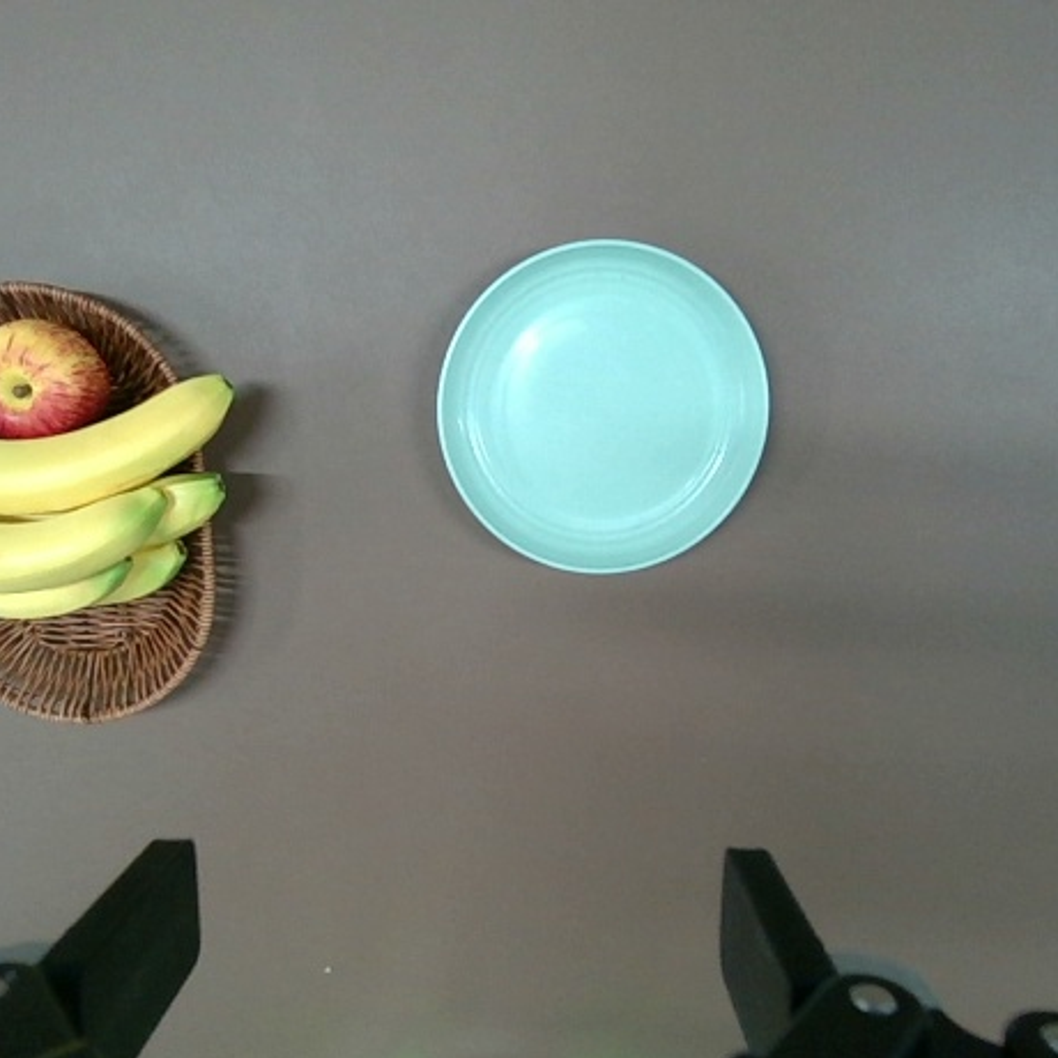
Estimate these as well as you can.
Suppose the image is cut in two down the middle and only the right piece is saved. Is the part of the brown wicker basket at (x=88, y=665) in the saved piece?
no
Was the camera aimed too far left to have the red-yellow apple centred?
no
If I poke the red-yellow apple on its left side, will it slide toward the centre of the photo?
yes
